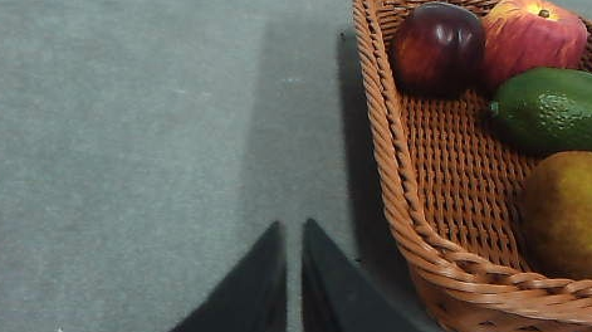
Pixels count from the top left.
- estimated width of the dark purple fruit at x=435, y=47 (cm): 6
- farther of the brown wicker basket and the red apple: red apple
